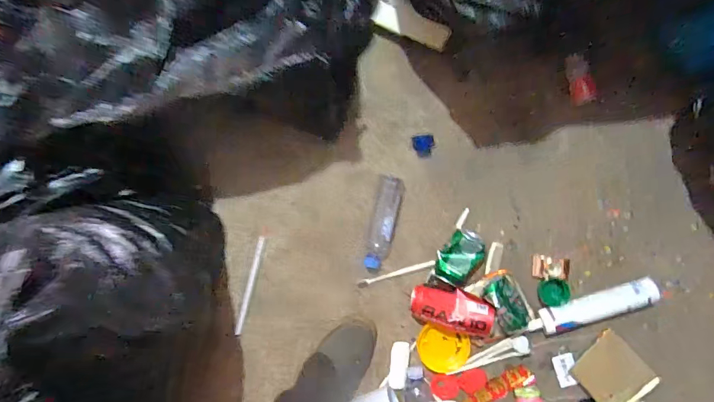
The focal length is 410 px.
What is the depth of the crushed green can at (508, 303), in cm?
80.1
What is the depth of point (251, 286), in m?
0.883
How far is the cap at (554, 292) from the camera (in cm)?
81.7
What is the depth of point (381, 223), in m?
0.830
